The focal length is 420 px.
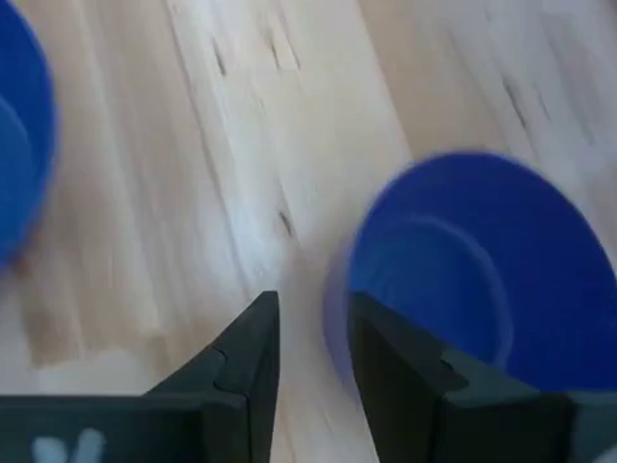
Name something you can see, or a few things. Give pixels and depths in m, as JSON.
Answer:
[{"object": "blue bowl", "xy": [483, 269], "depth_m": 0.187}]

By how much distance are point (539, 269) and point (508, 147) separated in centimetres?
7.9

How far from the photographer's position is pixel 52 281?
13.6 centimetres

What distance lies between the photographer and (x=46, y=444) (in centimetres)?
3.5

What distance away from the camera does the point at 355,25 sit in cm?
20.4

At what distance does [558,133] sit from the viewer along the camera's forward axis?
237mm

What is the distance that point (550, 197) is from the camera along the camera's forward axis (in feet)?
0.543

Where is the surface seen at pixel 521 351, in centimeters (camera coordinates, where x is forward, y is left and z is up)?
(17.8, -8.7, -4.9)

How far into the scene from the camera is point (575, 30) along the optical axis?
26.8 cm

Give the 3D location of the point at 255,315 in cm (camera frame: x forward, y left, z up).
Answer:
(8.8, 1.2, -1.8)

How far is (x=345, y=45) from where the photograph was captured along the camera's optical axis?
200 millimetres

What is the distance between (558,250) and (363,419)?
0.101m

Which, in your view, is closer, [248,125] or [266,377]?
[266,377]

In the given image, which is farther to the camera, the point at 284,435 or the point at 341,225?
the point at 341,225

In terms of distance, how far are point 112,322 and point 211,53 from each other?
117mm

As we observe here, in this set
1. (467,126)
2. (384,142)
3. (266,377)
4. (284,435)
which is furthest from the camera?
(467,126)

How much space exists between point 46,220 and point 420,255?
146 millimetres

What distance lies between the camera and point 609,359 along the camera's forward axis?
0.155 m
